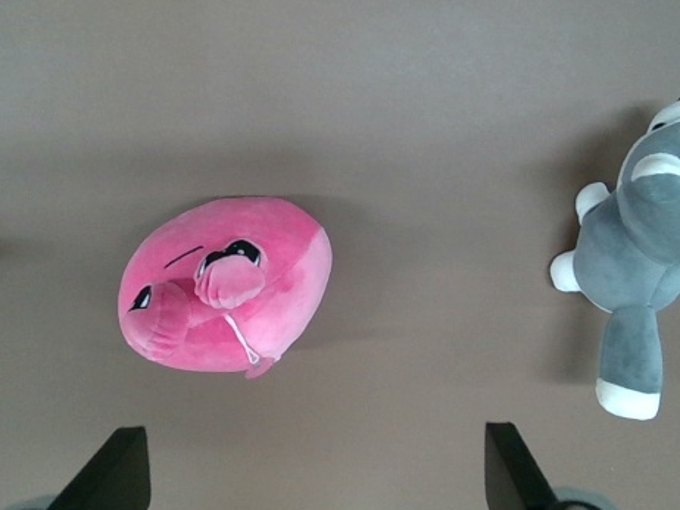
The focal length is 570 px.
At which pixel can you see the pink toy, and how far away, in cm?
(230, 284), 37.7 cm

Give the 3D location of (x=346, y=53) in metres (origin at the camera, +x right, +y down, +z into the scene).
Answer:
(0.006, -0.186, 0.517)

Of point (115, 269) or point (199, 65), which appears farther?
point (115, 269)

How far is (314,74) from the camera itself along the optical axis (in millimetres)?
523

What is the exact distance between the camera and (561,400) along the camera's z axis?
1.993 ft

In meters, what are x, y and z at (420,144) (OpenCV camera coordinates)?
(0.077, -0.105, 0.538)

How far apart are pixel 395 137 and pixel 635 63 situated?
0.767 ft

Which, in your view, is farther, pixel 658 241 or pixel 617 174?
pixel 617 174

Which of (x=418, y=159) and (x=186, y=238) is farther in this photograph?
(x=418, y=159)

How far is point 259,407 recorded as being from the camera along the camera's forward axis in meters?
0.616

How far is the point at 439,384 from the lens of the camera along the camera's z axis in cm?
60.5

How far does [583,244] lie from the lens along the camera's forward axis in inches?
20.34

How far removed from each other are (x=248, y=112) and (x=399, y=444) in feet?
1.257

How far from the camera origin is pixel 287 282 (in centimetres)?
44.8

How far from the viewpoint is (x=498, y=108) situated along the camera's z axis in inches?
20.75

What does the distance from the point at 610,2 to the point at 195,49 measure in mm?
383

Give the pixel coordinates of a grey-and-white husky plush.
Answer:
(676,225)

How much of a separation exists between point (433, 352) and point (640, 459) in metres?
0.267

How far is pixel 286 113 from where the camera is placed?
53.3 centimetres
